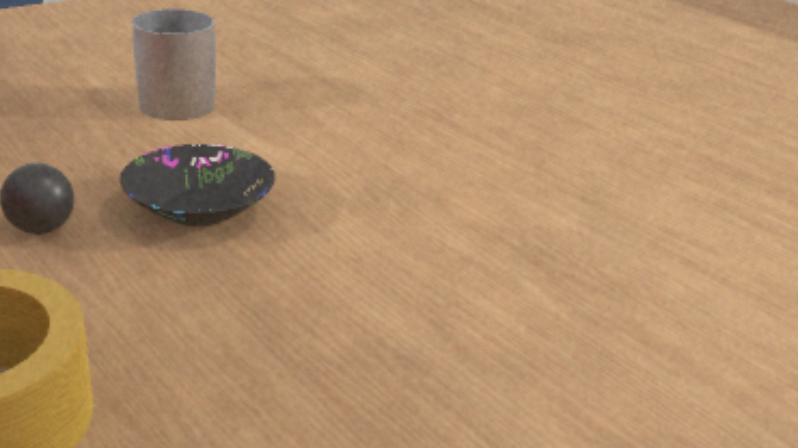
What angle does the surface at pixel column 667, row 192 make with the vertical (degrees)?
90 degrees
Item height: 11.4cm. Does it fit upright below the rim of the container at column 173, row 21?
no
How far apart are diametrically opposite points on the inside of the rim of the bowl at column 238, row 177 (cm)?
9.3cm
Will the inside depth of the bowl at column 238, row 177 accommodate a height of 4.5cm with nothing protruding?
no
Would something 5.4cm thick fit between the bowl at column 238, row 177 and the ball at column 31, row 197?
no
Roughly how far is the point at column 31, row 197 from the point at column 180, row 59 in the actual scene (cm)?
20.2cm
